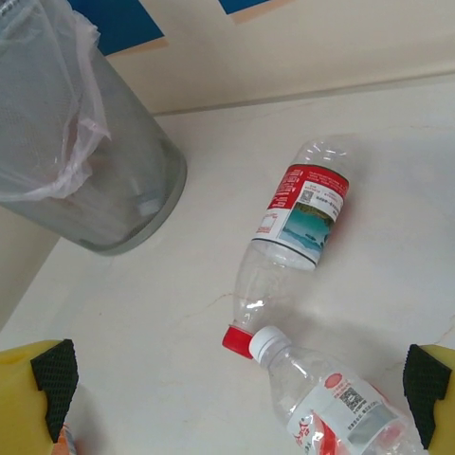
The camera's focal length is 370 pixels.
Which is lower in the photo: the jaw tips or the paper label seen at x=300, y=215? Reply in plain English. In the photo, the jaw tips appear lower than the paper label seen at x=300, y=215.
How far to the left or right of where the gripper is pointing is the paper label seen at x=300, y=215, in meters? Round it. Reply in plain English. The lateral move that lines the hand up with the paper label seen at x=300, y=215 is 0.06 meters to the right.
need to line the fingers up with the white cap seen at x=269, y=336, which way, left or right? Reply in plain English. With respect to the fingers, the white cap seen at x=269, y=336 is located on the right.
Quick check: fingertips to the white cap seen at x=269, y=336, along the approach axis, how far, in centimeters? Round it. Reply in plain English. The forward distance from the fingertips along the approach axis to the white cap seen at x=269, y=336 is 17 centimeters.
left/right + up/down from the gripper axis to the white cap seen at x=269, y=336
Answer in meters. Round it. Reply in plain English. Aligning the claw with the white cap seen at x=269, y=336 in the gripper's own frame takes 0.03 meters to the right and 0.15 meters down.
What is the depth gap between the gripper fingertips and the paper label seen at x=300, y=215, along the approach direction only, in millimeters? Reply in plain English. The gripper's remaining advance to be level with the paper label seen at x=300, y=215 is 246 millimeters.
